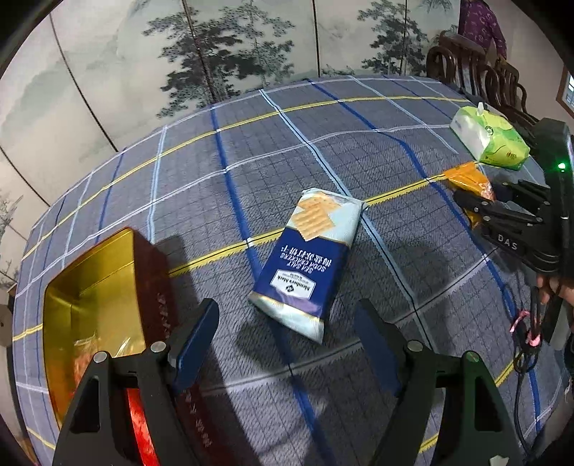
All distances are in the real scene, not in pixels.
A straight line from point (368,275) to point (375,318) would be 8 centimetres long.
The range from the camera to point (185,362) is 7 centimetres.
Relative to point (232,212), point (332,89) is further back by 13 centimetres.
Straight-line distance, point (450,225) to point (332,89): 33 centimetres.
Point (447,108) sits 30 centimetres from the camera.
